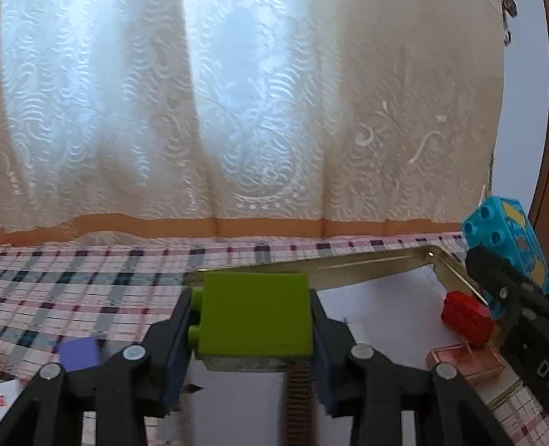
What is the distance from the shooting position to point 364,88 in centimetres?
32.4

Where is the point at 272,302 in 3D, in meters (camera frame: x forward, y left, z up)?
(0.097, 0.000, -0.027)

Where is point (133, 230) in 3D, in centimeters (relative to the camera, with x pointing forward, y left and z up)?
(37.8, 19.9, -1.0)

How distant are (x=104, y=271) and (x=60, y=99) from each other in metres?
0.24

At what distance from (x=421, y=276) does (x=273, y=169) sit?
0.22 m

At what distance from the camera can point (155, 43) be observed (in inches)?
9.80

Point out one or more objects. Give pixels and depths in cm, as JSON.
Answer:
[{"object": "gold-rimmed tray", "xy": [375, 267], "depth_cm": 31.0}, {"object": "green block", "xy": [255, 320], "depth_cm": 9.2}]

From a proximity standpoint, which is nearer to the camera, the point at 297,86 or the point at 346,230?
the point at 297,86

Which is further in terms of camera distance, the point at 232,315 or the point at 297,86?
the point at 297,86

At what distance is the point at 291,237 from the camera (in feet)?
1.35

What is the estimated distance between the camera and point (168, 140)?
31.4 centimetres

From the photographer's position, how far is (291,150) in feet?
1.13

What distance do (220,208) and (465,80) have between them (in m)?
0.40

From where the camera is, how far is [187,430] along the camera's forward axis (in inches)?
6.44

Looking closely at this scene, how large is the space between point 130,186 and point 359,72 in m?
0.33

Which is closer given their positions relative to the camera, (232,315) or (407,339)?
(232,315)

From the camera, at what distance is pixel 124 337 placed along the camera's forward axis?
233mm

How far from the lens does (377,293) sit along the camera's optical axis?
29.7 centimetres
